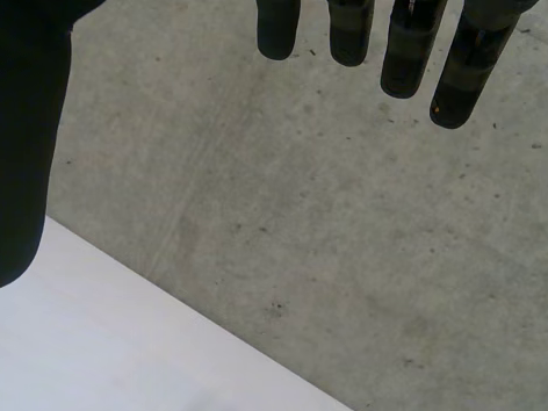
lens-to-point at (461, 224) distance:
62.9 cm
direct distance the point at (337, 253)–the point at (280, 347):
17.1 cm
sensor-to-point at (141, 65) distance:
72.0 cm
